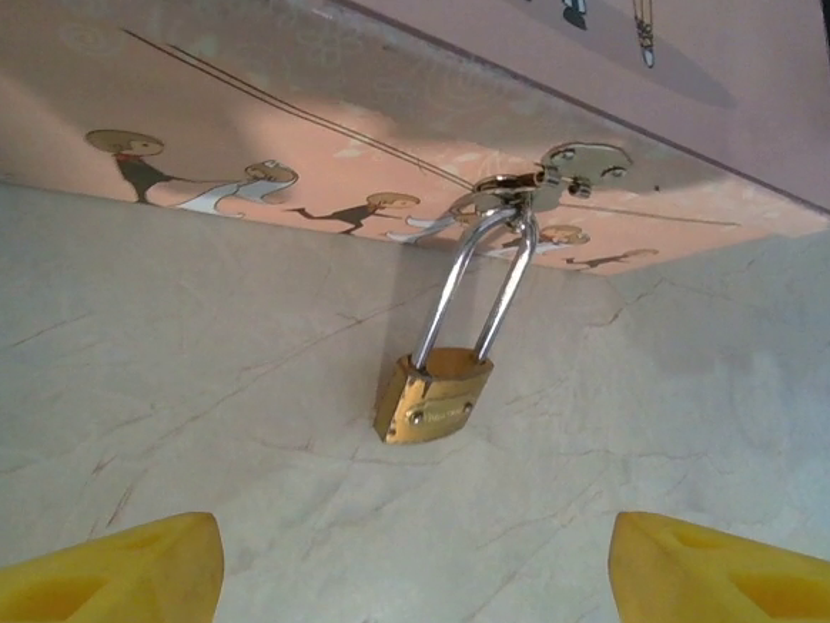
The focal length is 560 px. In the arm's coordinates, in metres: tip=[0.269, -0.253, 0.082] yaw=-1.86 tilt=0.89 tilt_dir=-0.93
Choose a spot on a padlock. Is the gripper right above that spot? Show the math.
Padlock: pixel (427, 402)
Going straight down, the gripper lands at: (265, 514)
Offset right in the picture ≈ 0.036 m
Offset up in the picture ≈ 0.030 m
Picture right, in the arm's axes = (cos(yaw), sin(yaw)) = (cos(-1.86), sin(-1.86)) = (-0.285, -0.958)
Picture up, in the arm's axes = (-sin(yaw), cos(yaw)) = (0.958, -0.285)
Move = offset right × picture right + offset up × picture up = 0.036 × (-0.285, -0.958) + 0.030 × (0.958, -0.285) = (0.018, -0.043) m
New position = tip + move = (0.269, -0.253) + (0.018, -0.043) = (0.287, -0.296) m
Distance to move = √(0.018² + (-0.043)²) = 0.047 m
Lined up (within 0.02 m)? 0.047 ≥ 0.02, so no
